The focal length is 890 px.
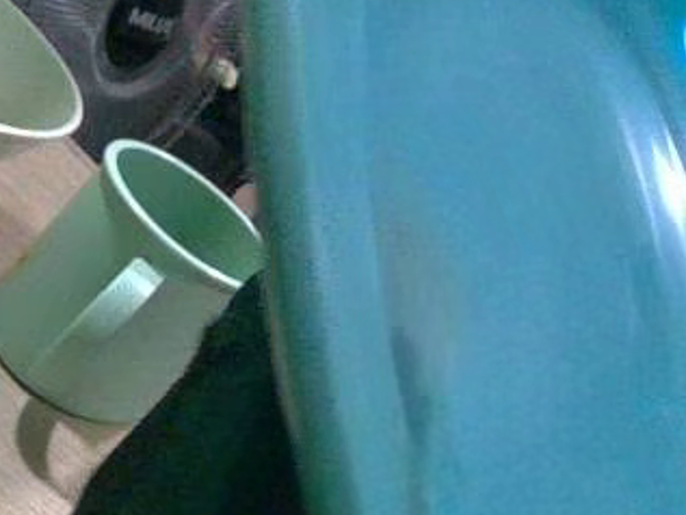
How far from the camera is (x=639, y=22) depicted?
0.543 feet

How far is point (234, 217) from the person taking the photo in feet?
1.293

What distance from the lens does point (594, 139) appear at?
0.147 meters

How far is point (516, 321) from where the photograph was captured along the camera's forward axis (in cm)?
11.9

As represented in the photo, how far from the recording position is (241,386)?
7.0cm

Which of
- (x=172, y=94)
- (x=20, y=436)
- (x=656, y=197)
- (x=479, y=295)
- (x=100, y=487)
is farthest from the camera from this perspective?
(x=172, y=94)

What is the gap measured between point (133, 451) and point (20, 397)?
28.2cm

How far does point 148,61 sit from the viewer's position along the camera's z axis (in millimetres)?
801

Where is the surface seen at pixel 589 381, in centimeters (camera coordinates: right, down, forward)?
(3.7, 1.9, 12.9)

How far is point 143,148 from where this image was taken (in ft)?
1.221

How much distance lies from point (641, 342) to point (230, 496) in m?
0.099

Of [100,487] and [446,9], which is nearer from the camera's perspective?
[100,487]

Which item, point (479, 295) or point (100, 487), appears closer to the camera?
point (100, 487)

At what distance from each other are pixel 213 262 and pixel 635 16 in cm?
25.5

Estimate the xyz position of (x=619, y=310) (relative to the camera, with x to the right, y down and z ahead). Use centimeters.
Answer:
(4.6, 0.9, 14.2)

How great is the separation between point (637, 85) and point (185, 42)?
2.303ft

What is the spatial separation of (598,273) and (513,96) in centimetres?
3.3

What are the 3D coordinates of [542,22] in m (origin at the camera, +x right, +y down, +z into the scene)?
(0.032, -0.038, 0.138)

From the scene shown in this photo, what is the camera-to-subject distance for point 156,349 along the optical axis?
0.340 m

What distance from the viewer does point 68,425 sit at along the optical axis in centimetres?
33.9

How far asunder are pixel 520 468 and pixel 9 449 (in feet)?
0.789

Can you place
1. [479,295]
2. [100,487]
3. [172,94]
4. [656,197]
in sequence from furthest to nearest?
[172,94], [656,197], [479,295], [100,487]

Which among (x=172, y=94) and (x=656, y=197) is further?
(x=172, y=94)
